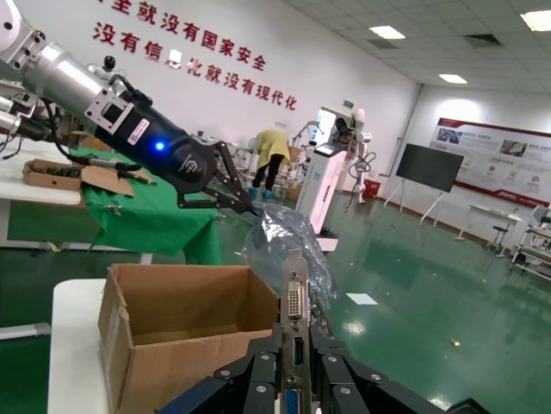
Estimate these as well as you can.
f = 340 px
Which one is more in the foreground, the spot at [535, 71] or the spot at [99, 371]?
The spot at [99, 371]
Could you check which is nearer to the camera, the spot at [391, 247] or the spot at [300, 78]?
The spot at [391, 247]
Find which of the spot at [250, 77] and the spot at [535, 291] lies farther from the camera.
The spot at [250, 77]
